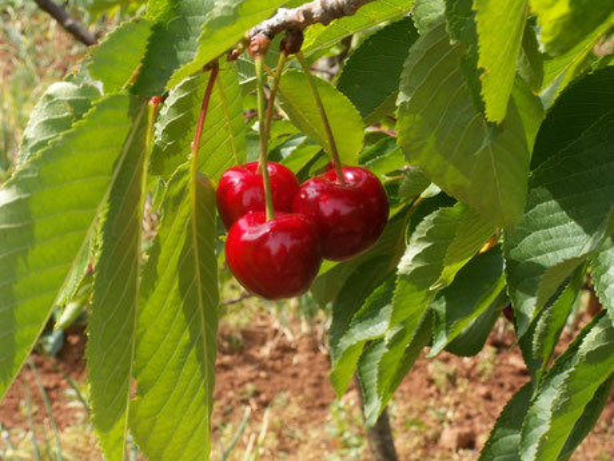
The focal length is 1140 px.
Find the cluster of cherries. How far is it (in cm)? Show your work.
Pixel: (296, 225)
Edges: (226, 241), (387, 202)
Span in the image = √((387 - 226)² + (241 - 202)²) = 166 px
Physical span ≈ 4.6 cm
Distance from the camera = focal length · physical span / span in the image = 1140 · 4.6 / 166 = 31.6 cm
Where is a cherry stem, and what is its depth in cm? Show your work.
Pixel: (263, 136)
Edges: (258, 55), (268, 219)
Span in the image = √((268 - 258)² + (219 - 55)²) = 164 px
Physical span ≈ 4.2 cm
Distance from the camera = focal length · physical span / span in the image = 1140 · 4.2 / 164 = 29.2 cm
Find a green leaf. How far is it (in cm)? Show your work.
Pixel: (118, 301)
Edges: (107, 458), (144, 116)
Span in the image = √((144 - 107)² + (458 - 116)²) = 344 px
Physical span ≈ 8.5 cm
Distance from the camera = focal length · physical span / span in the image = 1140 · 8.5 / 344 = 28.2 cm
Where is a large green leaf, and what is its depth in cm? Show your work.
Pixel: (178, 328)
Edges: (167, 458), (188, 170)
Span in the image = √((188 - 167)² + (458 - 170)²) = 289 px
Physical span ≈ 7.7 cm
Distance from the camera = focal length · physical span / span in the image = 1140 · 7.7 / 289 = 30.4 cm
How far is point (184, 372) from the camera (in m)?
0.305
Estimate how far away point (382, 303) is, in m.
0.401
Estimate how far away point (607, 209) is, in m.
0.286
